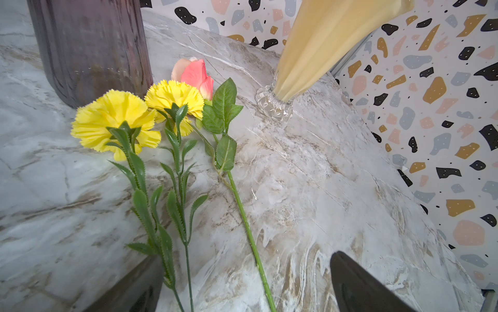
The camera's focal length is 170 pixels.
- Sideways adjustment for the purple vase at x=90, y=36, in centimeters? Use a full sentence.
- The lateral offset of the purple vase at x=90, y=36 from the gripper fingertips is 13.8 centimeters to the left.
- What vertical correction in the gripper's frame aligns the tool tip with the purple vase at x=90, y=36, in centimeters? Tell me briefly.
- It's 11.2 centimeters up.
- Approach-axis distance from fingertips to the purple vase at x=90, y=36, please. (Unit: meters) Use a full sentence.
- The purple vase at x=90, y=36 lies ahead of the gripper tips, along the gripper axis, by 0.125 meters.
